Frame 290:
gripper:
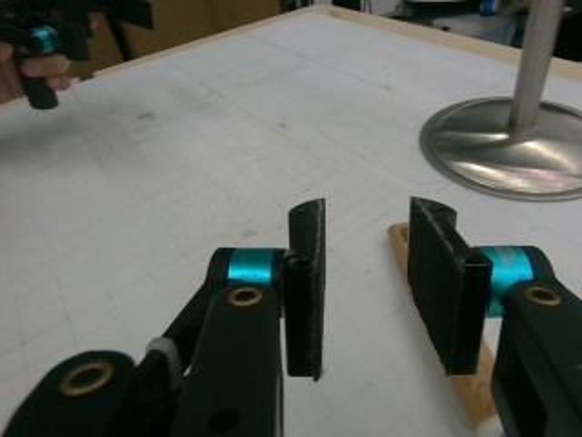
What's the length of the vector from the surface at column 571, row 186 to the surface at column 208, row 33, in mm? Approximately 1893 mm.
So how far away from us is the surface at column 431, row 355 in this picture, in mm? Approximately 178 mm.
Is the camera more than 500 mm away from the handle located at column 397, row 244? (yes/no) No.
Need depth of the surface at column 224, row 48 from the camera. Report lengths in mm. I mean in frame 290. Approximately 571 mm.
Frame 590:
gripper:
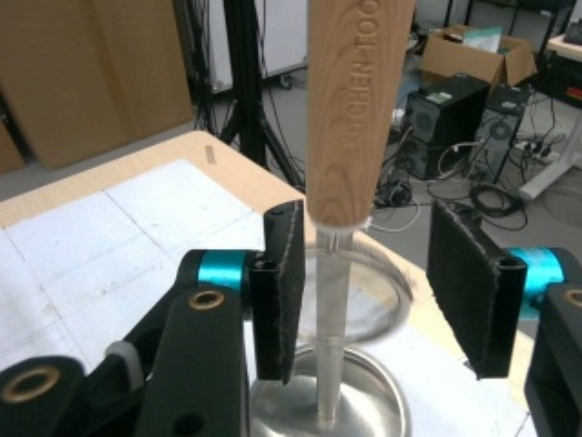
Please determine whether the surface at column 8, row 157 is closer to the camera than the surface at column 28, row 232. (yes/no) No.
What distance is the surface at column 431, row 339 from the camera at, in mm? Approximately 393 mm.
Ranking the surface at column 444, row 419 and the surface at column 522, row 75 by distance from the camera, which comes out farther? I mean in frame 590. The surface at column 522, row 75.
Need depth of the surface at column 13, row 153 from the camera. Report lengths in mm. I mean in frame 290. Approximately 411 mm.
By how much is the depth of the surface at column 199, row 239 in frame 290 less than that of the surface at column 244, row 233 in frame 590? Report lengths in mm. 262 mm.
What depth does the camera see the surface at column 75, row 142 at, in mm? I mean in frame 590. Approximately 1813 mm.
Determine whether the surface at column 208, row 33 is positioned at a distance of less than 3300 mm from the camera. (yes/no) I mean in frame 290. Yes.
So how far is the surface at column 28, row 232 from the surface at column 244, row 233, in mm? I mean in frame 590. Approximately 283 mm.
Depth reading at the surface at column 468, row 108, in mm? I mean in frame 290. Approximately 332 mm.
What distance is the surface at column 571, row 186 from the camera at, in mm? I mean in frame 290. Approximately 234 mm.
